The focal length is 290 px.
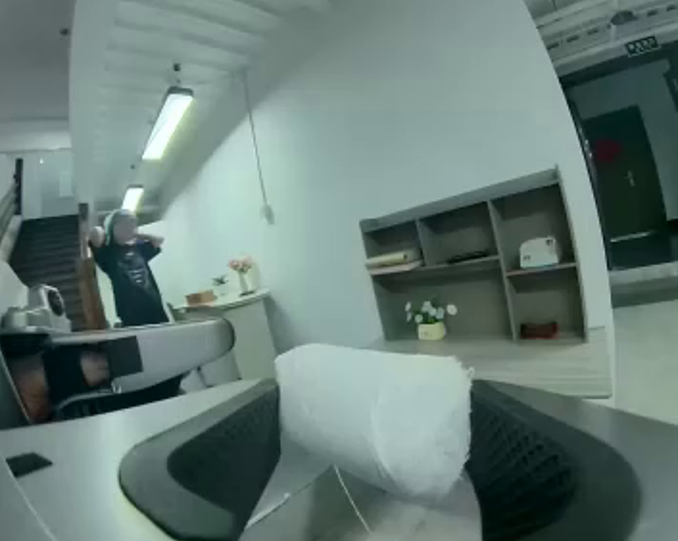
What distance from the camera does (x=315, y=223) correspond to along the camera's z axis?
1.723 m

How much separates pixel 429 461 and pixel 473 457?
2.1cm

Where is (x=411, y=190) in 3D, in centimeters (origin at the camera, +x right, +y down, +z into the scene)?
(32.6, -35.7, 123.5)

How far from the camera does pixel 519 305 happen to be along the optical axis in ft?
3.258

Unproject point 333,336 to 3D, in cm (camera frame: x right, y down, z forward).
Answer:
(-3.9, 41.2, 179.5)

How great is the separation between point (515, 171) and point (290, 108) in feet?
4.746

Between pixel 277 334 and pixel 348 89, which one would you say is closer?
pixel 348 89

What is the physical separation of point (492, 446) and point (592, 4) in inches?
122.60

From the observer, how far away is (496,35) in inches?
31.96

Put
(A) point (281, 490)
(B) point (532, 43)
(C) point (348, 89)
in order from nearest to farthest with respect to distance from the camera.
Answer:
(B) point (532, 43) → (A) point (281, 490) → (C) point (348, 89)

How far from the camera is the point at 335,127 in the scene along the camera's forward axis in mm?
1479

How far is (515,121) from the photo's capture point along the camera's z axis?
862mm

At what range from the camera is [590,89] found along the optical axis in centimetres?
230.3

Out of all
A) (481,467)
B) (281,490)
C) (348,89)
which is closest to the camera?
(481,467)

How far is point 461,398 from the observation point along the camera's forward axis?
9.5 centimetres

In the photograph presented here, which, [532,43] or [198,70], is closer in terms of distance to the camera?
[532,43]

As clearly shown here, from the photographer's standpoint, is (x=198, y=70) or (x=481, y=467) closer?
(x=481, y=467)

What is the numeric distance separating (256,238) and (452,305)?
1.584 metres

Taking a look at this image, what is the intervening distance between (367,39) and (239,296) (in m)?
1.818

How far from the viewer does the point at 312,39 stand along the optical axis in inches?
58.28

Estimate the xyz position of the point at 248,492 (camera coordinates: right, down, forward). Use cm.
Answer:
(-3.3, 7.7, 8.9)

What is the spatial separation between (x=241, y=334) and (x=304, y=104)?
4.986ft

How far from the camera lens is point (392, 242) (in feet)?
4.417
